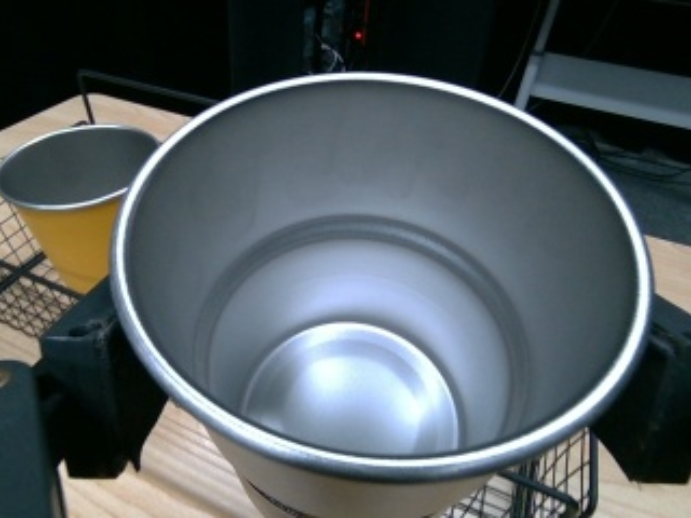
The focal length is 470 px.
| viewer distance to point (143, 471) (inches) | 9.3 |
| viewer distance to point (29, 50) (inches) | 40.8 |
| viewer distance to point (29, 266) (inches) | 13.3 |
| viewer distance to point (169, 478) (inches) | 9.3 |
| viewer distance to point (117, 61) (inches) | 49.6 |
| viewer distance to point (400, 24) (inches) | 69.2 |
